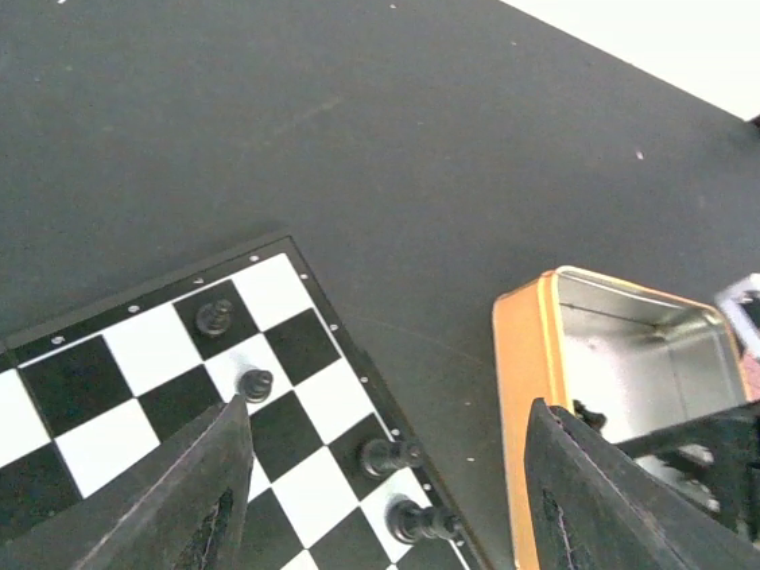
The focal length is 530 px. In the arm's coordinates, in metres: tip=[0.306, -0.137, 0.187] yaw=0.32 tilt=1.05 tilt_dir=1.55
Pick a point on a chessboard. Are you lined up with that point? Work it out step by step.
Chessboard: pixel (84, 394)
Where the gripper would land if it went straight down: (190, 493)
Error right in the image: about -0.051 m
Error up in the image: about 0.033 m
Image right, in the arm's axes = (cos(yaw), sin(yaw)) = (cos(0.32), sin(0.32)) = (0.949, 0.315)
Image up, in the arm's axes = (-sin(yaw), cos(yaw)) = (-0.315, 0.949)
Move = error right * image right + error up * image up = -0.051 * (0.949, 0.315) + 0.033 * (-0.315, 0.949) = (-0.059, 0.015) m
Goal = tip + move = (0.306, -0.137) + (-0.059, 0.015) = (0.247, -0.122) m
Length of the move = sqrt((-0.059)^2 + 0.015^2) = 0.061 m
Lined up (within 0.02 m)? 0.061 >= 0.02, so no
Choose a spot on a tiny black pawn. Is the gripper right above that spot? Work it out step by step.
Tiny black pawn: pixel (216, 314)
Where the gripper would land if it went straight down: (190, 493)
Error right in the image: about -0.008 m, after correcting for the viewing angle (in raw pixels, the point is right of the landing spot)
Error up in the image: about 0.071 m
Image right, in the arm's axes = (cos(yaw), sin(yaw)) = (cos(0.32), sin(0.32)) = (0.949, 0.315)
Image up, in the arm's axes = (-sin(yaw), cos(yaw)) = (-0.315, 0.949)
Move = error right * image right + error up * image up = -0.008 * (0.949, 0.315) + 0.071 * (-0.315, 0.949) = (-0.030, 0.065) m
Goal = tip + move = (0.306, -0.137) + (-0.030, 0.065) = (0.276, -0.072) m
Length of the move = sqrt((-0.030)^2 + 0.065^2) = 0.072 m
Lined up (within 0.02 m)? 0.072 >= 0.02, so no
